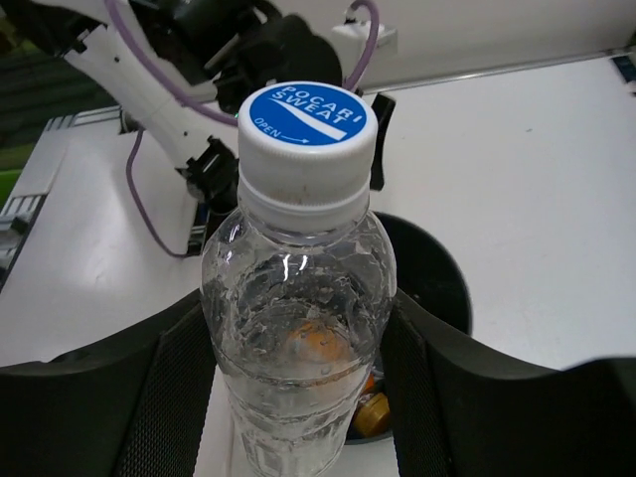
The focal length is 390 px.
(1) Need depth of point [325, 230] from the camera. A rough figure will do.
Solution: The camera is 9 cm from point [325, 230].
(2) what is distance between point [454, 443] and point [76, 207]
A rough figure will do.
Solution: Best guess: 91 cm.
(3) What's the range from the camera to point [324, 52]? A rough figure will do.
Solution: 31 cm or so.
